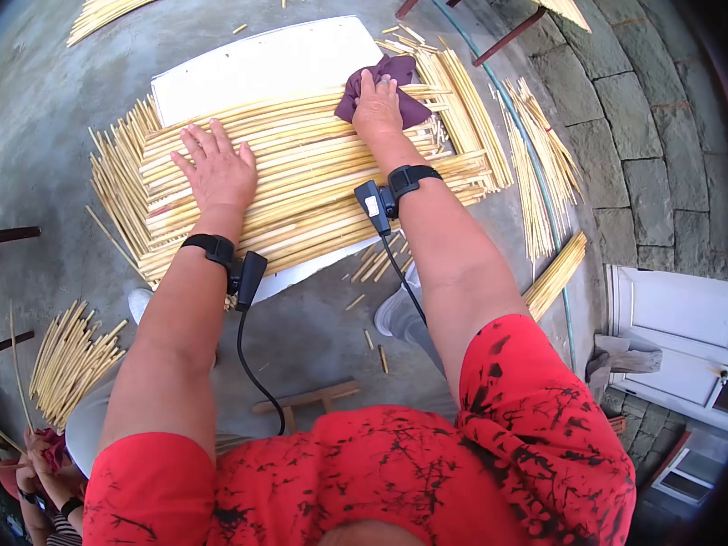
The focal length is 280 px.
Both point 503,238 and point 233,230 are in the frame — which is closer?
point 233,230

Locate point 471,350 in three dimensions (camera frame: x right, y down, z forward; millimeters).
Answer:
(88, 62, 208)

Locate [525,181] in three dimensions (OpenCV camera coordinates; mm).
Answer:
(591, -326, 855)

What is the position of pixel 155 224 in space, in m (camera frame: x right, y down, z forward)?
(-0.289, -0.067, 0.306)

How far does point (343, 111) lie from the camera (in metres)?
0.38

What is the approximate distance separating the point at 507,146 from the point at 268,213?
2.808ft

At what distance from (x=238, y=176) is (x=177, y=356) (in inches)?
9.42

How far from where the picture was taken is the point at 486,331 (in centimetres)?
20.4

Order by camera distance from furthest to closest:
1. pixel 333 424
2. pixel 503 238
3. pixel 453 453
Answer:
pixel 503 238 → pixel 333 424 → pixel 453 453

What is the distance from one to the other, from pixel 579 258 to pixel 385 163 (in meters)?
1.14

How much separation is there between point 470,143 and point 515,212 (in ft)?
0.97

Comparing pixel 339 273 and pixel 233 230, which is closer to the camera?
pixel 233 230

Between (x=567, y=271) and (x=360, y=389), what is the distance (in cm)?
93.1

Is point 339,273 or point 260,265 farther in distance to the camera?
point 339,273

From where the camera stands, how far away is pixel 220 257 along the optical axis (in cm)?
26.6

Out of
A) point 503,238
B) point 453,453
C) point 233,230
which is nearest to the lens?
point 453,453

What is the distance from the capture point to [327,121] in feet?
1.26

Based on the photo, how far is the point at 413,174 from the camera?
0.991ft

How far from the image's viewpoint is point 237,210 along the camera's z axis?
12.18 inches

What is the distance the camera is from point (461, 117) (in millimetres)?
720

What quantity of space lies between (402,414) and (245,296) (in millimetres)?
208

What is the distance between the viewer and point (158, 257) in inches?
12.18

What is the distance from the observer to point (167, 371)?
0.16 meters
